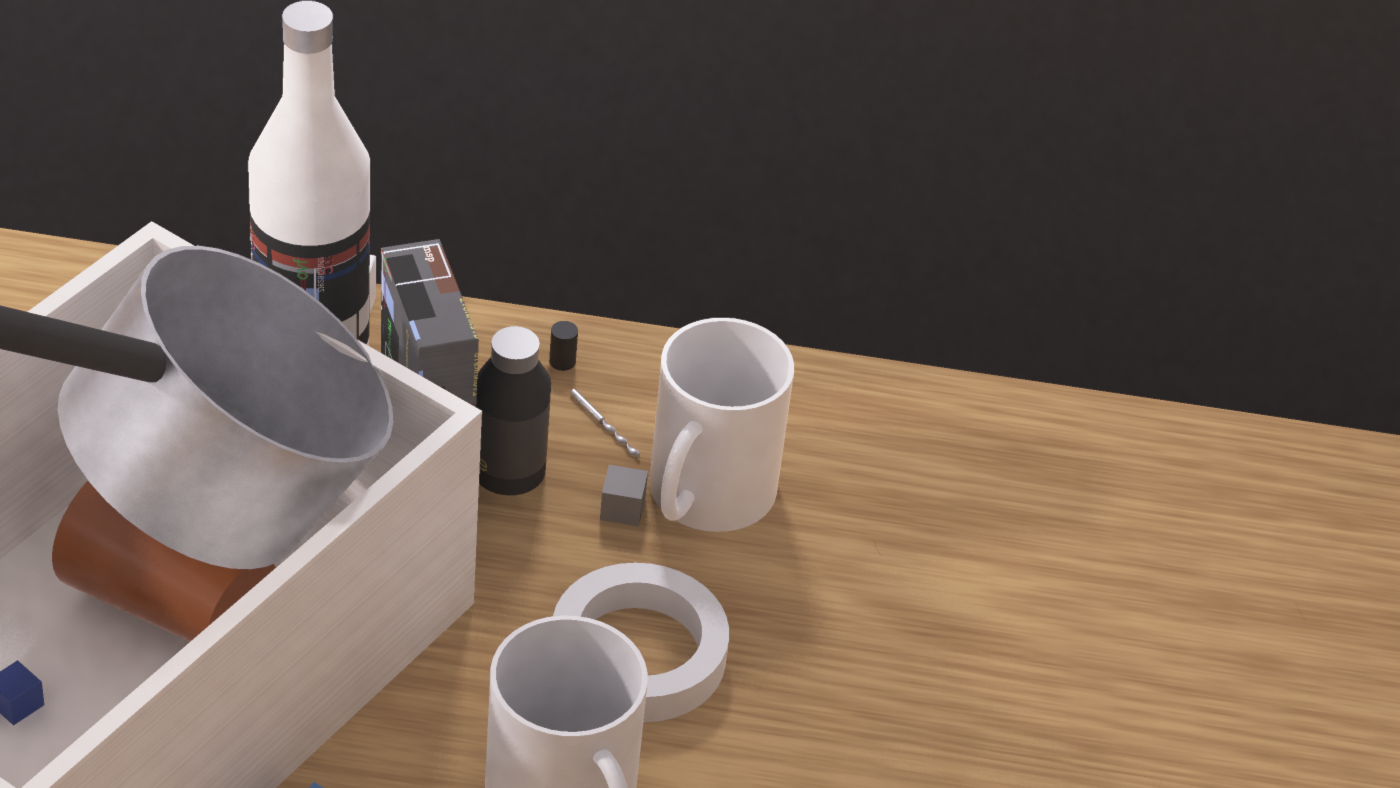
Input: Could you tell me how far apart the point at (x=892, y=53) and the point at (x=169, y=336) really are in m?
Output: 0.65 meters.
Input: Say whether the point at (x=1350, y=277) sits closer to the lens than the pot at (x=187, y=438) does. Return a boolean.
Output: False
Input: Could you estimate how far the block at (x=19, y=693) is from the camera in m?
Output: 1.77 meters.
Input: At what distance from the camera does the mug at (x=716, y=443) appear in m?
Output: 1.89 meters.
Input: Find the distance between the point at (x=270, y=104) and the camera. Give it in m.
Output: 2.31 meters.
Input: Guess how far the point at (x=1295, y=108) is from the lens. Give it in m.
Output: 2.19 meters.
Input: Distance of the point at (x=684, y=706) from the lens in m?
Output: 1.83 meters.
